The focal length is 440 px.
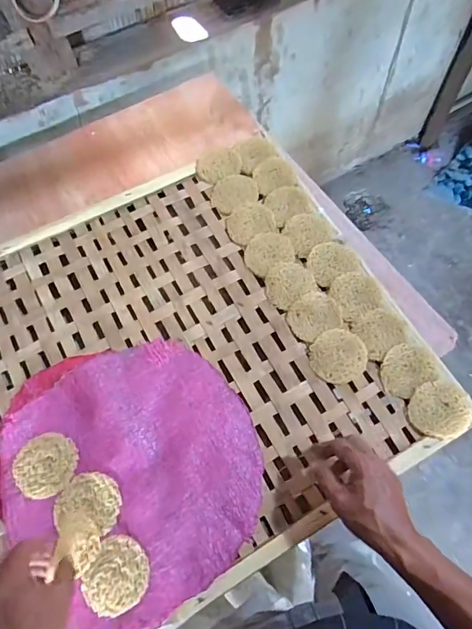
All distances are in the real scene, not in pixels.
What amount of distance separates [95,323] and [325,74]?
954 mm

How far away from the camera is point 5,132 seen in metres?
0.840

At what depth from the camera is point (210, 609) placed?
1.151 meters

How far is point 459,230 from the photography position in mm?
1535

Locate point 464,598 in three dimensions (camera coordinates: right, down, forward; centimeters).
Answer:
(20.4, 25.4, 39.1)

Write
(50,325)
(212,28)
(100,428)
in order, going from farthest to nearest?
(212,28)
(50,325)
(100,428)

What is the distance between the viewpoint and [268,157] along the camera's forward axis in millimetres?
766

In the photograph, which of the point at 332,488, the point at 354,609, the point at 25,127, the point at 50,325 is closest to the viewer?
the point at 354,609

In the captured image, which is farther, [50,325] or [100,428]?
[50,325]

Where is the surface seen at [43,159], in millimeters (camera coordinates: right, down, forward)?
(-360, -290, 819)

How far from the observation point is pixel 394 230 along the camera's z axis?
5.139ft

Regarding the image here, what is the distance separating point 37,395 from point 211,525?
0.967 ft

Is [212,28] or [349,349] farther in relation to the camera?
[212,28]

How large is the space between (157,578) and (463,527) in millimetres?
1014

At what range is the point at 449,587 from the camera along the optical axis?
1.315 feet

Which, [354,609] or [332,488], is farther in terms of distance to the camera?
[332,488]

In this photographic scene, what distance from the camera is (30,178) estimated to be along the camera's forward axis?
80.9cm

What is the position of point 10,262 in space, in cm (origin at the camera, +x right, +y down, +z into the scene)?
(-36.3, -8.3, 70.3)

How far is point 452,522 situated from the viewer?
1202mm

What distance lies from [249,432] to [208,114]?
63.2cm

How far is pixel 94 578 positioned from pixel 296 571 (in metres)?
0.820

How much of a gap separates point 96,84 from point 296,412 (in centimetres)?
74.6

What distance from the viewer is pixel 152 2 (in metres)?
0.916
